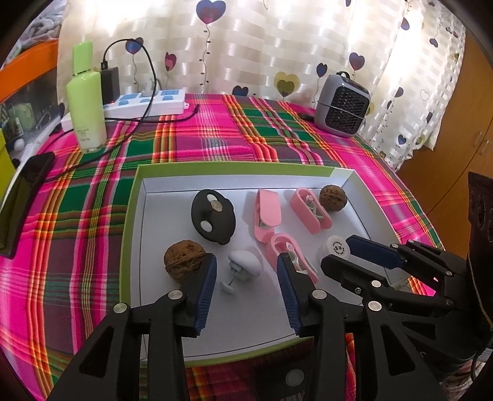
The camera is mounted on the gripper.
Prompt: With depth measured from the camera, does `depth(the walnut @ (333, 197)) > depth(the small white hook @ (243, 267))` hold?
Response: yes

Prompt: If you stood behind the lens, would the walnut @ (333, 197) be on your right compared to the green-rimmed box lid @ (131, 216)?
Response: yes

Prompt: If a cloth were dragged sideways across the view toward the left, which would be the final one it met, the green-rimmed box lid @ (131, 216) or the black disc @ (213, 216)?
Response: the green-rimmed box lid

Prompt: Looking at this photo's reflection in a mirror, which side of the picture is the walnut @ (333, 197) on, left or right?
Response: left

